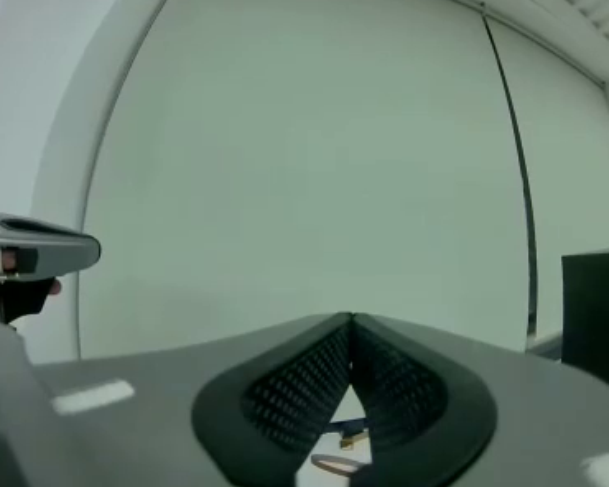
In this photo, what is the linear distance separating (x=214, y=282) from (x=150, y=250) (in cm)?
21.7

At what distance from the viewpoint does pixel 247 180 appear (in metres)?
0.739

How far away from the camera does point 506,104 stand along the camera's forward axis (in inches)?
32.06

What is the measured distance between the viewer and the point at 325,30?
0.760 metres

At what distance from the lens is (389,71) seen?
77.4 cm

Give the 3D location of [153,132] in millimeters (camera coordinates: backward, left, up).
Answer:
(-721, 506, 338)

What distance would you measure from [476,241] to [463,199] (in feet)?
0.542

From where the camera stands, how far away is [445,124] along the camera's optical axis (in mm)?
788

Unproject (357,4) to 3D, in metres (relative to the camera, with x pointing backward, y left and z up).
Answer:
(-0.771, -0.196, 1.051)

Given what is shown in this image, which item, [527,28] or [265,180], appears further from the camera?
[527,28]

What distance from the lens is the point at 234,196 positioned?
736 millimetres

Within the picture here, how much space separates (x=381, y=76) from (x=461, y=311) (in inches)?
36.89

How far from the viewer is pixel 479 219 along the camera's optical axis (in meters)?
0.793

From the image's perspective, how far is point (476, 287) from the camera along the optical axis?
0.789 meters

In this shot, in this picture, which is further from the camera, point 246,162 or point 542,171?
point 542,171

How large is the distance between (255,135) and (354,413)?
3.103 feet

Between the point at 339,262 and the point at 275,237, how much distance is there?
20.5cm

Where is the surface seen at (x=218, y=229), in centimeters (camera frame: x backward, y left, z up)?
(-73.2, 25.4, 3.6)

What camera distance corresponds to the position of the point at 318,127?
755 mm

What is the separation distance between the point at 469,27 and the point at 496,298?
54.37 inches
